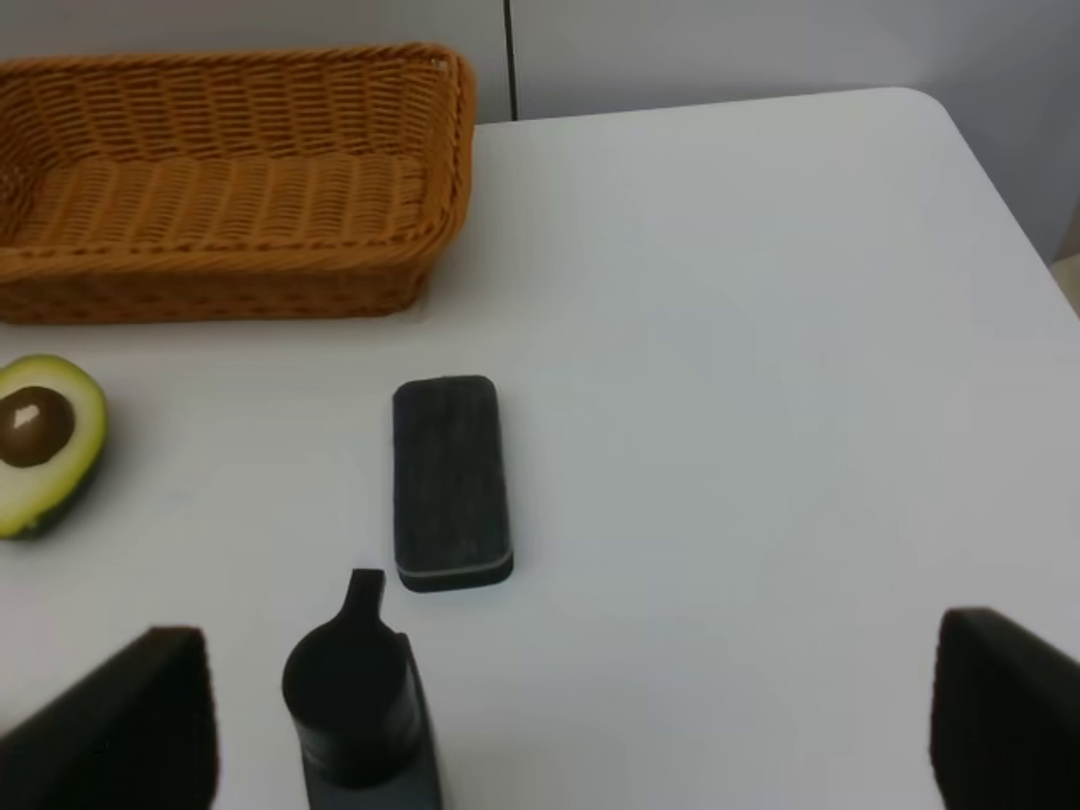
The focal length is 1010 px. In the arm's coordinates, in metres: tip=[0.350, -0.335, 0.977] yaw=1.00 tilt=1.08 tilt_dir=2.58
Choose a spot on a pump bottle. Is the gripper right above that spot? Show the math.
Pump bottle: pixel (358, 692)
Going straight down, the gripper lands: below the picture
Offset right in the picture ~ -0.052 m
Offset up in the picture ~ 0.055 m
Picture right, in the arm's axes = (cos(yaw), sin(yaw)) = (cos(1.00), sin(1.00)) = (0.540, 0.841)
Picture up, in the arm's axes = (-sin(yaw), cos(yaw)) = (-0.841, 0.540)
Move = offset right * picture right + offset up * picture up = -0.052 * (0.540, 0.841) + 0.055 * (-0.841, 0.540) = (-0.074, -0.014) m
New position = tip + move = (0.350, -0.335) + (-0.074, -0.014) = (0.276, -0.349) m
Distance to move = sqrt((-0.074)**2 + (-0.014)**2) = 0.075 m
Lined up (within 0.02 m)? 0.075 >= 0.02, so no
